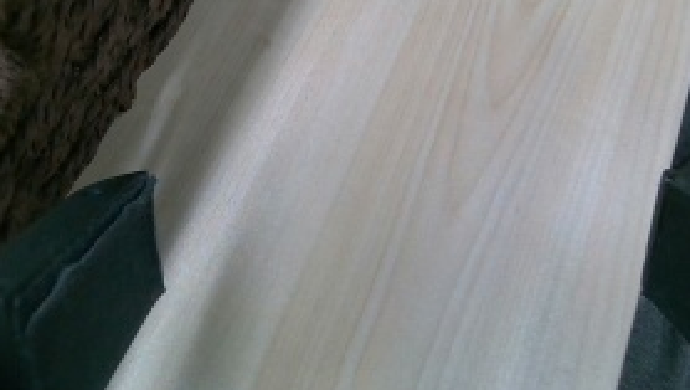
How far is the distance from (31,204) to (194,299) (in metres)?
0.05

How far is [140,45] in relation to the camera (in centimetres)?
14.8

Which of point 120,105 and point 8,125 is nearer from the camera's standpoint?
point 8,125

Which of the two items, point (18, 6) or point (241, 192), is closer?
point (18, 6)

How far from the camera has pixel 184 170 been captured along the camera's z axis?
0.529 feet

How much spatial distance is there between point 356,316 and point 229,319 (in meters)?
0.04

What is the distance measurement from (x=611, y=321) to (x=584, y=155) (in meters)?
0.06

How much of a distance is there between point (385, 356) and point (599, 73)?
0.417 ft

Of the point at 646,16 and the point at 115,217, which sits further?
the point at 646,16

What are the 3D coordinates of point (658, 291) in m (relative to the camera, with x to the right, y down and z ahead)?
(0.054, 0.016, 0.092)

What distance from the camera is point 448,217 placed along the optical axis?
0.17 m

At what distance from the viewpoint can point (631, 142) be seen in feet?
0.63

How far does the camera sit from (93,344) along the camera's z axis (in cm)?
7.3

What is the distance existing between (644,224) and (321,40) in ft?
0.42

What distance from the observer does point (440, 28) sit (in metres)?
0.19

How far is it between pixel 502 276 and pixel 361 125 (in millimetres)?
66

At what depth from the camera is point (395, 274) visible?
167 millimetres

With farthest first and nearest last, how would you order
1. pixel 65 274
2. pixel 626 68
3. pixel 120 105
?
pixel 626 68, pixel 120 105, pixel 65 274

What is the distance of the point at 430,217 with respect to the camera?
173 mm

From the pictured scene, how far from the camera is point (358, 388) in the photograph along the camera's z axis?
0.523 ft

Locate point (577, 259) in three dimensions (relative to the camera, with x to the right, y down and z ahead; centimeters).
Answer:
(7.7, 2.1, 17.9)

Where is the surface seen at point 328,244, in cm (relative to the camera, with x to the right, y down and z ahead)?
(-0.5, 1.5, 16.5)

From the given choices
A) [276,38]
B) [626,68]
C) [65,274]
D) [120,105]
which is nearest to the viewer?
[65,274]
